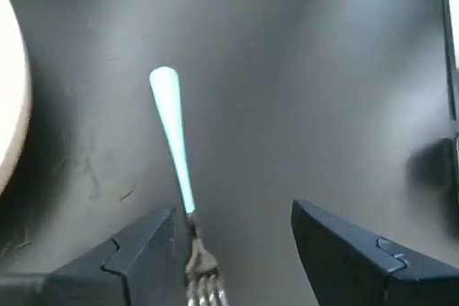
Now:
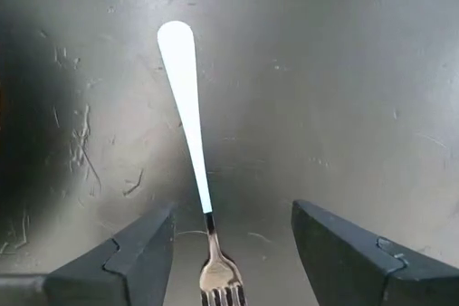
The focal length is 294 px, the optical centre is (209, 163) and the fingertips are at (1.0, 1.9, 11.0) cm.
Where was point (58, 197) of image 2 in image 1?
[60, 202]
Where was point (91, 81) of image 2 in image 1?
[94, 108]
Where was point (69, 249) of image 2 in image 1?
[68, 248]
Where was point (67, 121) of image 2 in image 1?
[73, 138]
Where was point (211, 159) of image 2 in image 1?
[193, 170]
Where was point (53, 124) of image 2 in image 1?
[61, 140]
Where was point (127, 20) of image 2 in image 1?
[122, 66]
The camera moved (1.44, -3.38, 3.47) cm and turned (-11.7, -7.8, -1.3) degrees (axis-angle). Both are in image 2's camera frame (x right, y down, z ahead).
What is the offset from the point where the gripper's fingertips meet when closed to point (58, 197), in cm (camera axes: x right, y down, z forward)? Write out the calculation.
Match in image 1: (60, 202)
Lens distortion: small
With the camera's turn undone = (60, 202) rotated by (11.7, 7.8, 1.3) degrees = (108, 138)
Shift in y = 138 - 197 = -59 px
Pixels from centre = 138 - 163 = -25 px
Depth = (focal length · move down - pixels from centre · move ahead) / shift = (294 · (-3.38) - (-25) · 3.47) / (-59) = (-993.72 - (-86.75)) / (-59) = -906.97 / (-59) = 15.4 cm
Right of the camera = (x - centre x) · depth / focal length = (58 - 209) · 15.4 / 294 = -7.9 cm
Down from the camera = (y - centre y) · depth / focal length = (197 - 163) · 15.4 / 294 = 1.8 cm
Offset = (right, down, depth) - fingertips = (-7.9, 1.8, 15.4) - (1.0, 1.9, 11.0) = (-8.9, -0.1, 4.4) cm
Between the fingers? no
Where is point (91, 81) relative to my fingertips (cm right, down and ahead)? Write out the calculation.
Match in image 1: (94, 108)
Lens distortion: small
With the camera's turn undone = (94, 108) rotated by (11.7, 7.8, 1.3) degrees = (135, 44)
Shift in x = 135 - 91 = 44 px
Pixels from centre = 135 - 209 = -74 px
Depth = (focal length · move right - pixels from centre · move ahead) / shift = (294 · 1.44 - (-74) · 3.47) / 44 = (423.36 - (-256.78)) / 44 = 680.14 / 44 = 15.5 cm
Right of the camera = (x - centre x) · depth / focal length = (91 - 209) · 15.5 / 294 = -6.2 cm
Down from the camera = (y - centre y) · depth / focal length = (81 - 163) · 15.5 / 294 = -4.3 cm
Offset = (right, down, depth) - fingertips = (-6.2, -4.3, 15.5) - (1.0, 1.9, 11.0) = (-7.2, -6.2, 4.5) cm
Between the fingers? no
